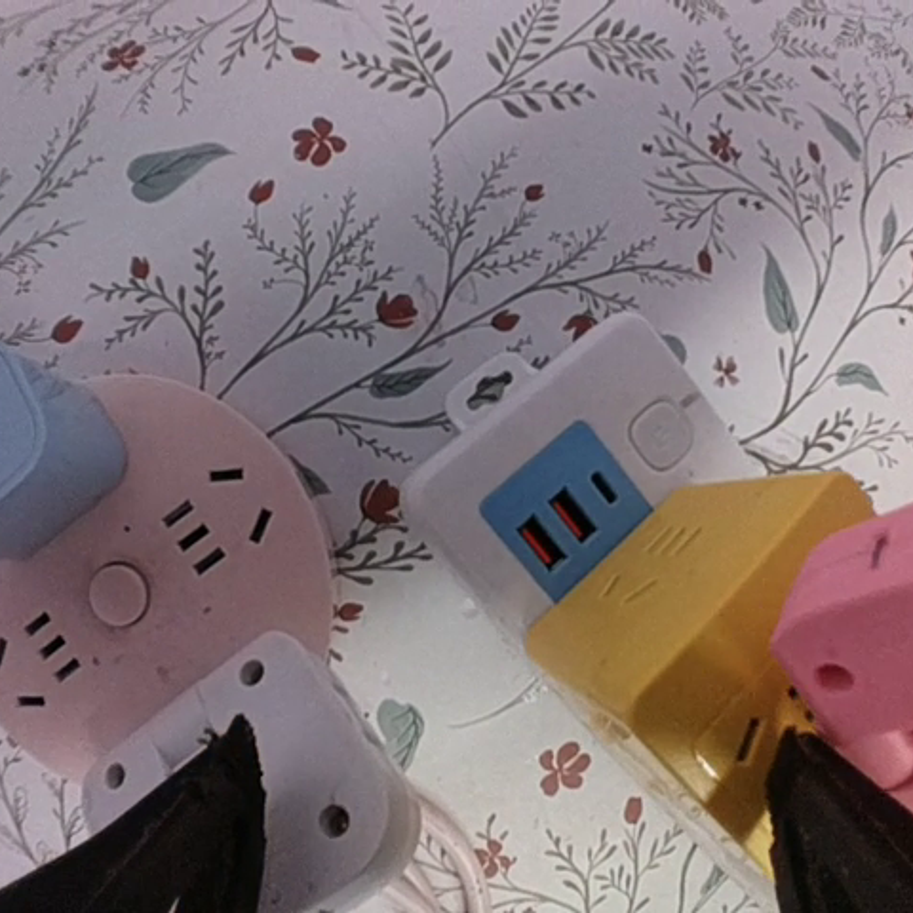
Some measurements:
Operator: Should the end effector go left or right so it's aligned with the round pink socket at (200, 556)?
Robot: left
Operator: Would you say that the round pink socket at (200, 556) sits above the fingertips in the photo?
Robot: yes
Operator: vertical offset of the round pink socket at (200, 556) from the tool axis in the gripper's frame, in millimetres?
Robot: up 10 millimetres
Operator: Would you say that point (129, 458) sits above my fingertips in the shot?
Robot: yes
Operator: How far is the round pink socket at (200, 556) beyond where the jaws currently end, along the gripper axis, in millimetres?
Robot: 45 millimetres
